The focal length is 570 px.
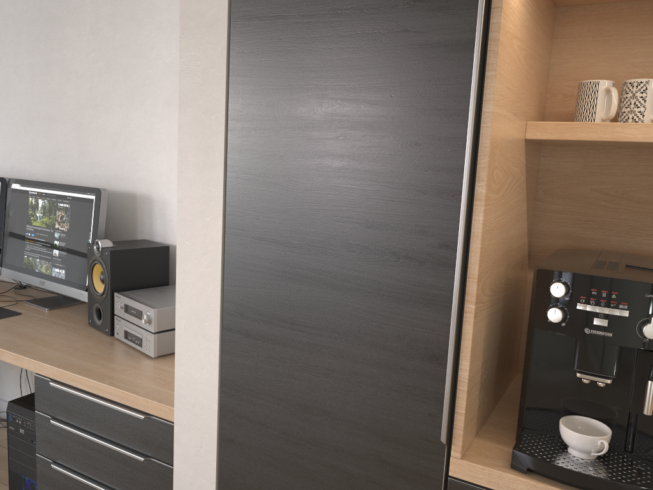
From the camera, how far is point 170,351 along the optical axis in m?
1.94

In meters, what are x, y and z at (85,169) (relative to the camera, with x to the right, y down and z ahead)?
(-1.07, -0.34, 2.51)

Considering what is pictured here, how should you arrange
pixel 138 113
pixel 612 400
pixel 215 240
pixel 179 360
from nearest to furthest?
1. pixel 612 400
2. pixel 215 240
3. pixel 179 360
4. pixel 138 113

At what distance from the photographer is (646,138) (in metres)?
1.23

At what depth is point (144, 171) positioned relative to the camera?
2330 millimetres

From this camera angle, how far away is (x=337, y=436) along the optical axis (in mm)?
1291

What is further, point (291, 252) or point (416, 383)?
point (291, 252)

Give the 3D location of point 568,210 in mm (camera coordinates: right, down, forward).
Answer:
(664, -94, 1552)

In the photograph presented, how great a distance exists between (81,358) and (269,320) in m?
0.87

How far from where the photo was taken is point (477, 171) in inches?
42.4

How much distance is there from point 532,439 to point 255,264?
28.4 inches

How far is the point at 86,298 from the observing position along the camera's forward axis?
2285 mm

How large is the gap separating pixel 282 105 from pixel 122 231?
56.0 inches

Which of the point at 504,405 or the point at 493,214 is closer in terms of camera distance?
the point at 493,214

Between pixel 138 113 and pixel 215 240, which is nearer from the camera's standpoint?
pixel 215 240

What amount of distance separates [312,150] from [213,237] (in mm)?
350

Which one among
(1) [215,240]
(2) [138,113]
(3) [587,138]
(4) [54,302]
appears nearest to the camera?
(3) [587,138]

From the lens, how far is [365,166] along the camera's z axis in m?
1.19

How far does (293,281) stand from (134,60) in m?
1.47

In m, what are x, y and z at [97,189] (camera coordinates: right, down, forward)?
(-0.91, -0.22, 2.25)

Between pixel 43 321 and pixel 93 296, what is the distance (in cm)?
26

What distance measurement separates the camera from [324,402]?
1.30m

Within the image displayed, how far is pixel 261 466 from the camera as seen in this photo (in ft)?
4.63
